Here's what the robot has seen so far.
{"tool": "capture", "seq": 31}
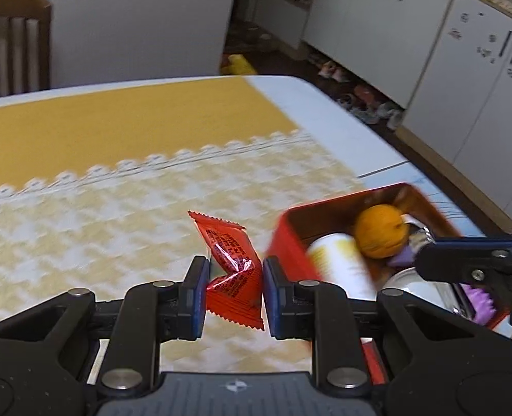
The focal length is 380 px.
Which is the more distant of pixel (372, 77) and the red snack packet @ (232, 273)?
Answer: Pixel (372, 77)
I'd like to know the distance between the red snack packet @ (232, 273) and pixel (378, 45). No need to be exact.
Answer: About 2.3 m
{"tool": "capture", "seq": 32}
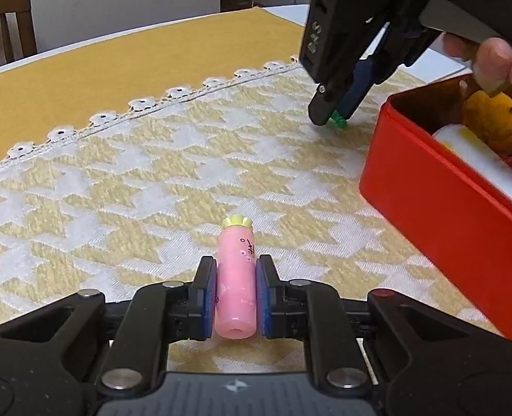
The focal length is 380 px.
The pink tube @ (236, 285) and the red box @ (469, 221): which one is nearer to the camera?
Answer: The pink tube
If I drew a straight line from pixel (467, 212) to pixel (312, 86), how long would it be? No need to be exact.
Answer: About 0.2 m
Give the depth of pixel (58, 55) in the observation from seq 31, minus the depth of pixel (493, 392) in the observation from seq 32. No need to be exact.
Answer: 1.0 m
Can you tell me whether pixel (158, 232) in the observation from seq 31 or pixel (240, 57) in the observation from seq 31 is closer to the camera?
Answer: Pixel (158, 232) in the observation from seq 31
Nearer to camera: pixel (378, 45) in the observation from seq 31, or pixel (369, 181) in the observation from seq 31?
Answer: Pixel (369, 181) in the observation from seq 31
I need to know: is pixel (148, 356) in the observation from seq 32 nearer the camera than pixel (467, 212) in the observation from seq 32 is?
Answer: Yes
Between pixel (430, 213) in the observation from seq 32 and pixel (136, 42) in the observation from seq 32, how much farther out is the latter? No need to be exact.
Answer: About 0.2 m
